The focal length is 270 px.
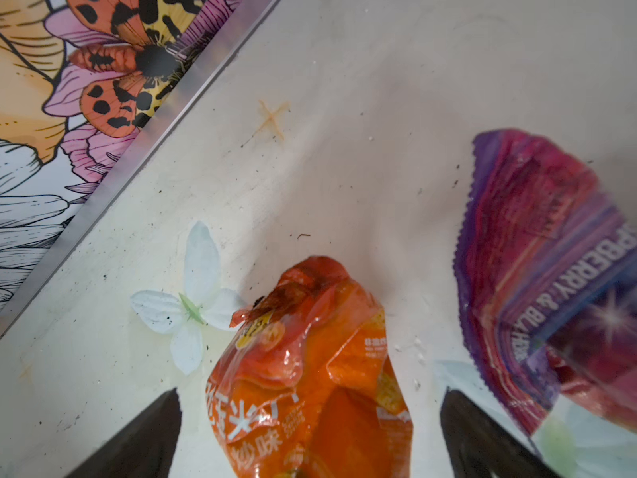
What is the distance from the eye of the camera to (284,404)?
0.102 meters

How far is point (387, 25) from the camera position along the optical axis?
0.523 feet

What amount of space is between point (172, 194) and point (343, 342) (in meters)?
0.179

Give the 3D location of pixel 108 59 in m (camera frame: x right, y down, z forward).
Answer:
(-0.145, -0.115, 0.187)

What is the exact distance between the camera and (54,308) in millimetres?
263

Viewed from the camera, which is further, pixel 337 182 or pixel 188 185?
pixel 188 185

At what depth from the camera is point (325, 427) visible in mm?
112

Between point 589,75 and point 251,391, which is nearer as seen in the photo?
point 251,391

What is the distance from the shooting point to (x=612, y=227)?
0.230ft

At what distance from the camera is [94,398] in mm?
247

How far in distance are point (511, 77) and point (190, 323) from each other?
252 mm

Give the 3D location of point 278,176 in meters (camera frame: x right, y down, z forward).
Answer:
(-0.027, -0.039, 0.182)

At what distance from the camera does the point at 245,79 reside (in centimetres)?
18.8

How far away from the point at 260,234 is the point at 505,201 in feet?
0.468

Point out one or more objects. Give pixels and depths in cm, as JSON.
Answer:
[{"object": "purple snack", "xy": [556, 290], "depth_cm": 7.8}, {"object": "orange snack", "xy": [309, 373], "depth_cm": 10.2}]

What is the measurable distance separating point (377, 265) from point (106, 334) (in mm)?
254

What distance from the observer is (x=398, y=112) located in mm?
158
